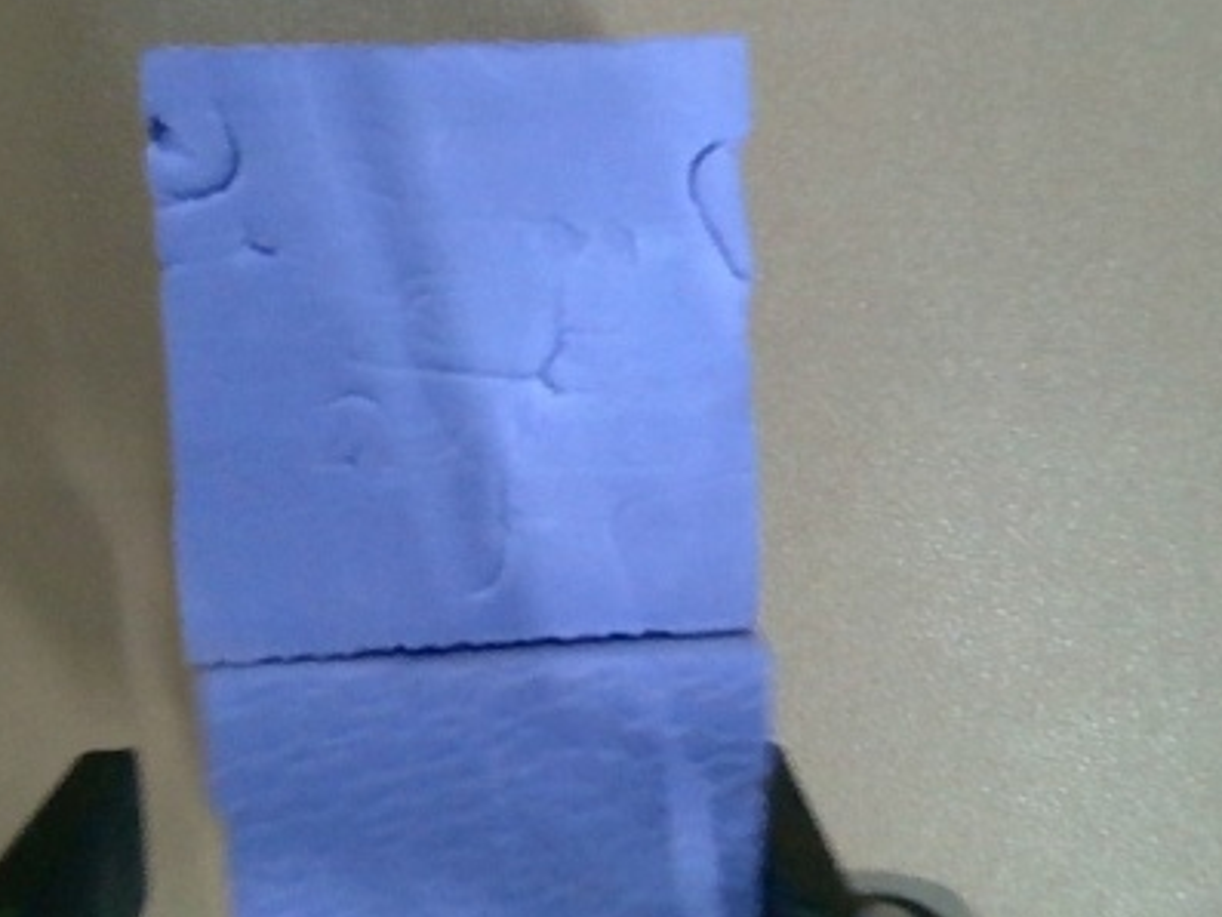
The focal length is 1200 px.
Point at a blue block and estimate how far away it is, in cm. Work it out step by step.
Position in the image: (494, 850)
Edge pixels: (233, 879), (759, 857)
Size in the image = √((759 - 233)² + (879 - 857)²) = 526 px
True size ≈ 5.4 cm
Depth = focal length × true size / size in the image = 1200 × 5.4 / 526 = 12.3 cm
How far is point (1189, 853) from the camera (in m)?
0.186
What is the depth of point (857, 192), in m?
0.178
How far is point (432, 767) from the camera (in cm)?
12.1
